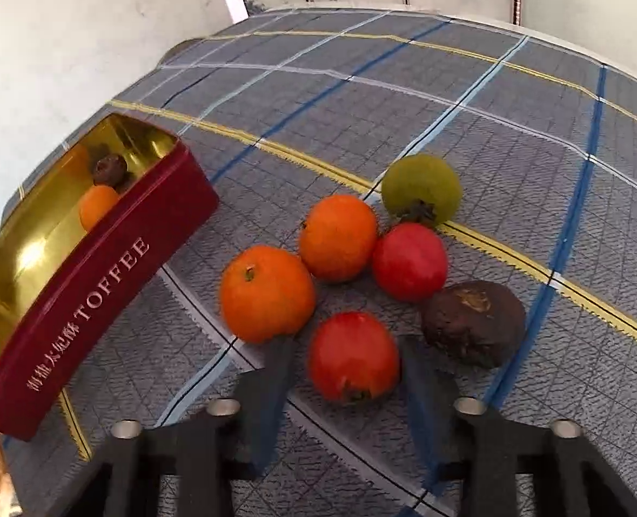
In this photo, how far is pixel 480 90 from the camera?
215mm

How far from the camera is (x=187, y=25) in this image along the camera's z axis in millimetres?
1299

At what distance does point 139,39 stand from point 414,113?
1664 mm

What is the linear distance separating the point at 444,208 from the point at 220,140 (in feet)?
0.624

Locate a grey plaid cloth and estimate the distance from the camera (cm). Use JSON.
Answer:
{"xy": [590, 216], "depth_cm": 13.3}

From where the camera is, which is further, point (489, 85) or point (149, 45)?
point (149, 45)

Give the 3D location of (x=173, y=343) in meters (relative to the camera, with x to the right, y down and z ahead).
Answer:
(-0.073, 0.042, 0.151)

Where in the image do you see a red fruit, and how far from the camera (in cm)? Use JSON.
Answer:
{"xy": [354, 364], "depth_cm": 10.1}

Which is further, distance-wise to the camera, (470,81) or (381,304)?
(470,81)

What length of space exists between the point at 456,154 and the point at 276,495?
0.644 ft

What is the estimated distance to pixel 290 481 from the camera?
0.104 m

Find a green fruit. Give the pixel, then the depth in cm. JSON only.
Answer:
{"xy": [421, 188], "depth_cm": 13.3}

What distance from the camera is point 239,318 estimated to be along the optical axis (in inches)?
4.83

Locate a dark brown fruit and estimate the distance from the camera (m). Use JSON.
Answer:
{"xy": [475, 323], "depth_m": 0.098}

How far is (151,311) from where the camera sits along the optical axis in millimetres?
165

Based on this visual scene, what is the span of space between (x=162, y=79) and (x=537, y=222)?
20.24 inches

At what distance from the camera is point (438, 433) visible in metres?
0.070

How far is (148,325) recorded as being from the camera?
16.1 cm

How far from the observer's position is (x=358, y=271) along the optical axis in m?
0.130

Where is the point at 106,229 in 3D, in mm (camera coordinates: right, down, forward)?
(-110, -15, 146)

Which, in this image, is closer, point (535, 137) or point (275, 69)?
point (535, 137)
